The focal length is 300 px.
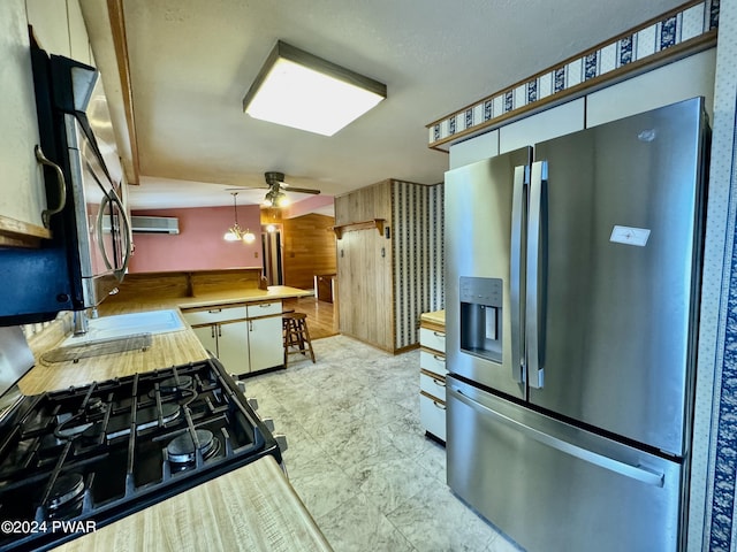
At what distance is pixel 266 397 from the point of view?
2.93 meters

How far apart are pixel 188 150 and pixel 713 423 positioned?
3.45m

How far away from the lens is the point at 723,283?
962mm

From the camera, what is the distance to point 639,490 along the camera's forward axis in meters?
1.04

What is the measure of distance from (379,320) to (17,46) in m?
3.96

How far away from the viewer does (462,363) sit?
157cm

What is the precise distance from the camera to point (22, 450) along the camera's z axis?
29.8 inches

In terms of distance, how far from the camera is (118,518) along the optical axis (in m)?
0.55

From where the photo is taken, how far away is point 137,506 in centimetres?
57

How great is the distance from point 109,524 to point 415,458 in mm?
1851

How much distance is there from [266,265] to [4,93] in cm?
889

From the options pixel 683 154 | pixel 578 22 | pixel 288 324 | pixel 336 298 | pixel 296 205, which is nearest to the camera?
pixel 683 154

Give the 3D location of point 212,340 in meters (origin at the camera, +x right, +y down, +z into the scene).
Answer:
(-1.58, 0.66, 3.07)

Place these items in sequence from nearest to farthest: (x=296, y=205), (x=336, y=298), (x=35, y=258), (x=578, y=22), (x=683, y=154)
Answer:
(x=35, y=258) → (x=683, y=154) → (x=578, y=22) → (x=336, y=298) → (x=296, y=205)

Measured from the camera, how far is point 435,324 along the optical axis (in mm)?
2066

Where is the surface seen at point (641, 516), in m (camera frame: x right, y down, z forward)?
(0.93, 0.82, 1.04)

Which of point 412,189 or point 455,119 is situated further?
point 412,189

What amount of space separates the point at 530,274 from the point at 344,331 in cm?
402

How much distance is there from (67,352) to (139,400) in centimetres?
97

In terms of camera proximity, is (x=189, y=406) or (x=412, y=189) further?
(x=412, y=189)

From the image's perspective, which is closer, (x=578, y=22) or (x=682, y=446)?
(x=682, y=446)

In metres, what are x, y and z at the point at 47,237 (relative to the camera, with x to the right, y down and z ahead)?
(-0.55, -0.07, 0.52)

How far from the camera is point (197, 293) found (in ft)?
11.0
